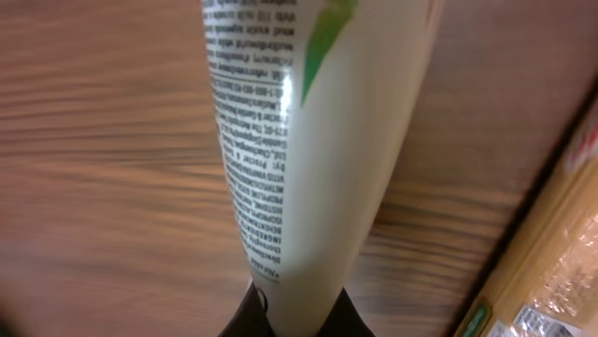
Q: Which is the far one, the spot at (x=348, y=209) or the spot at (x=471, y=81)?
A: I think the spot at (x=471, y=81).
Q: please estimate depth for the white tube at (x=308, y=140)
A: Depth: 2.2 in.
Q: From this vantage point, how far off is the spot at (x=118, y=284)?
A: Estimated at 8.1 in.
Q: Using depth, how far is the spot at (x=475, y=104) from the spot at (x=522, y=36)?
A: Estimated: 1.2 in.
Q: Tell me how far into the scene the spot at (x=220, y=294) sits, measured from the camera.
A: Roughly 7.6 in.
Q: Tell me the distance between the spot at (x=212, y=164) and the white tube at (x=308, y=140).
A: Best guess: 4.7 in.
